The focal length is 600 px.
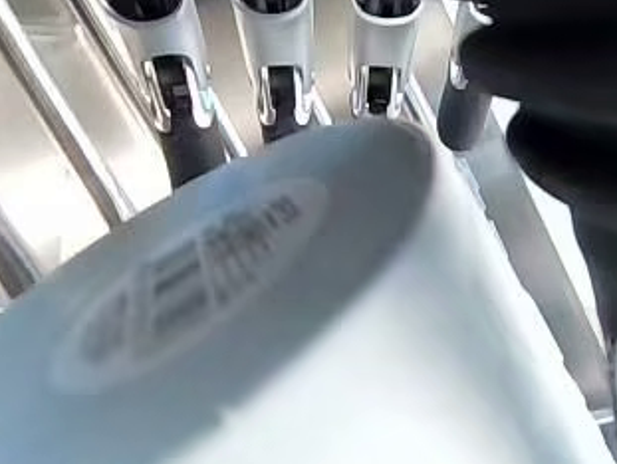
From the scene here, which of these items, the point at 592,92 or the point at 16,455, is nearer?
the point at 592,92

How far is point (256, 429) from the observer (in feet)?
0.213

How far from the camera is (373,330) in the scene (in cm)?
6.8

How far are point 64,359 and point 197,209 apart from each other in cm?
3.0

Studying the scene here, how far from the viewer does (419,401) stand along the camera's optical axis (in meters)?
0.071

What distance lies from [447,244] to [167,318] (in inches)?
1.47

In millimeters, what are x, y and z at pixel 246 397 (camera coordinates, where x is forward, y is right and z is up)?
(65, -6, -17)

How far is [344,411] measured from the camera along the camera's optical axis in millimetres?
68

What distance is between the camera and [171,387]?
0.072 metres

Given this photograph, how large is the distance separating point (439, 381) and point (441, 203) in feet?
0.072

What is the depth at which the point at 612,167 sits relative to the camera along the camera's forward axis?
0.057m

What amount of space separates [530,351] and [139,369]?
0.051m

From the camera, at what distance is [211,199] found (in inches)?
4.19

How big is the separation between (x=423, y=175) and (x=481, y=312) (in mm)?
20

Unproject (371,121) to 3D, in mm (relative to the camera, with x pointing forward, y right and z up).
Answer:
(101, 11, 19)

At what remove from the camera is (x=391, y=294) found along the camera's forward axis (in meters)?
0.069

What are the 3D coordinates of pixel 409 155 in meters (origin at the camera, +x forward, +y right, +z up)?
(0.085, 0.014, 0.011)

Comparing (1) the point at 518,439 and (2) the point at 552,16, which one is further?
(1) the point at 518,439

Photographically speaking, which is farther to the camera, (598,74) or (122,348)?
(122,348)

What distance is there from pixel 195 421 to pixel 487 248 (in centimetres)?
4.2

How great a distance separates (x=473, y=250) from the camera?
78 millimetres
